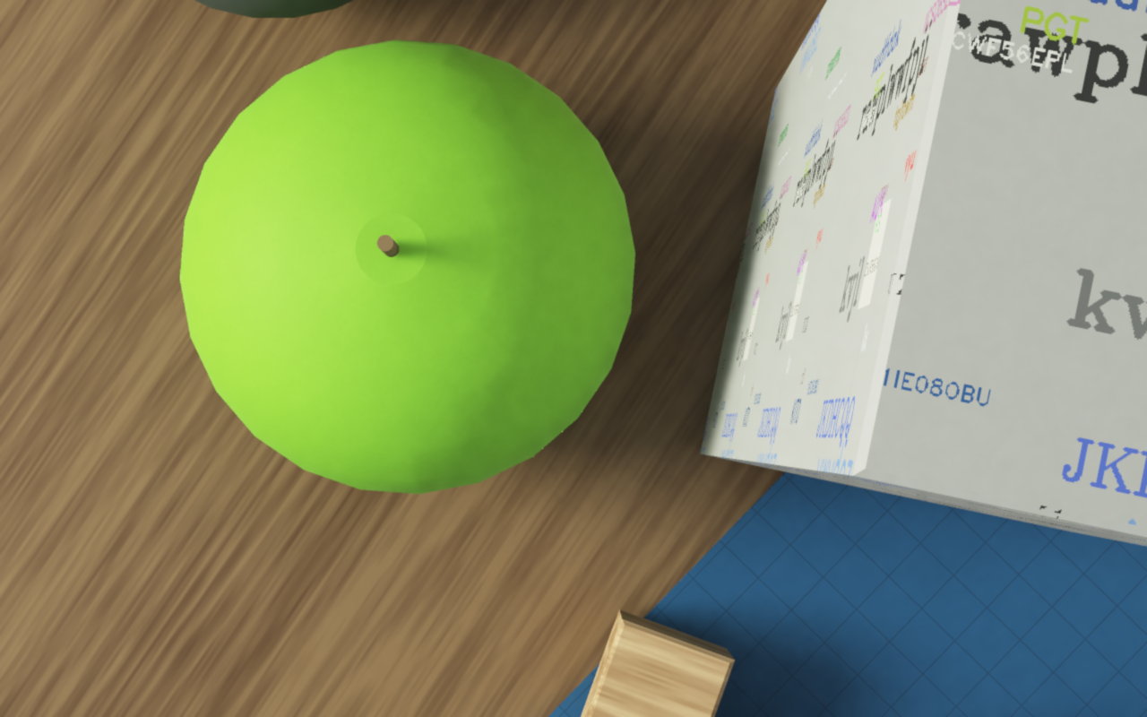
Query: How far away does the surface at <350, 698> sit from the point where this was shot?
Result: 38.5 cm
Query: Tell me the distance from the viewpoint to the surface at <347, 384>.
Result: 32.0 cm
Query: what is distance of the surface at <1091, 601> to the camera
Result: 38.3 cm
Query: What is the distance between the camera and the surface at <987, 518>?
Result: 38.3 cm
